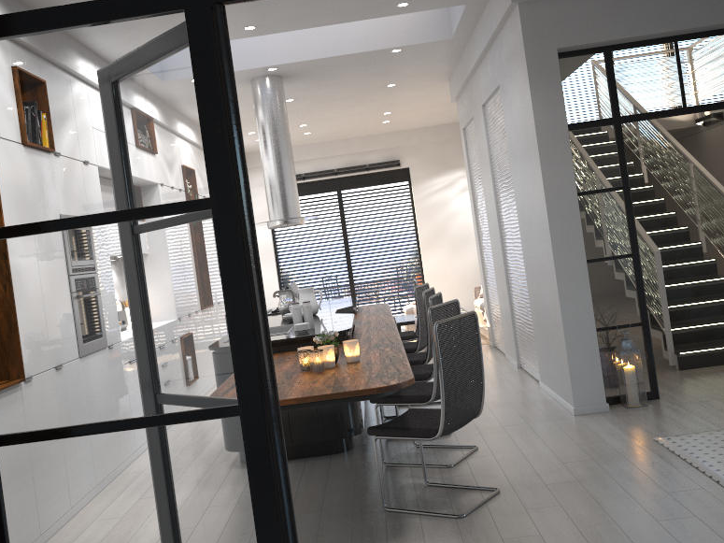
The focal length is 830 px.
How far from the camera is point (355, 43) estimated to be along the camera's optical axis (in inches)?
320

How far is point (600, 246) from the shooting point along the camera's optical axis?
6379 mm

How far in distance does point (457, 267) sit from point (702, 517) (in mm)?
10693

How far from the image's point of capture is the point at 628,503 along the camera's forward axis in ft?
13.9

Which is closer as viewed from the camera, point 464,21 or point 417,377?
point 417,377

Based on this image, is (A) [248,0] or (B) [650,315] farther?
(B) [650,315]

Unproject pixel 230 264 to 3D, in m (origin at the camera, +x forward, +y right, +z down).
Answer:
(2.02, -0.32, -0.02)

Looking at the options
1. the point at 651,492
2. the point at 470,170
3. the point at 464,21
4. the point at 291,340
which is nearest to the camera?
the point at 651,492

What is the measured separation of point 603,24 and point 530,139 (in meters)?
0.98

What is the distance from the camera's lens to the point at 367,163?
14.5m

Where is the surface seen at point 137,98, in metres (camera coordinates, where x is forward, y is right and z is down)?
(2.02, -0.56, -0.43)

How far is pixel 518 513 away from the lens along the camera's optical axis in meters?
4.29

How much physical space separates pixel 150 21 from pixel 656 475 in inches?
149

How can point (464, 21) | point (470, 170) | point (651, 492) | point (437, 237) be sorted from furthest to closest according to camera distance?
1. point (437, 237)
2. point (470, 170)
3. point (464, 21)
4. point (651, 492)

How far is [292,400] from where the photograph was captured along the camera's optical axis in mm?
3899

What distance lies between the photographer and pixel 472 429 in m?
6.20

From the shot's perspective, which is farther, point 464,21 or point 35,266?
point 464,21

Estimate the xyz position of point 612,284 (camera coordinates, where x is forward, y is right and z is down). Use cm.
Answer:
(639, 190, 10)

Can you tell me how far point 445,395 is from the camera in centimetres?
432

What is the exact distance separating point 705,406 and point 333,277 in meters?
9.47

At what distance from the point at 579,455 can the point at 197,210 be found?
3.83 meters

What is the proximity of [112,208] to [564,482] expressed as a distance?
11.3 ft

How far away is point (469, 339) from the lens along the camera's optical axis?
4.56 m
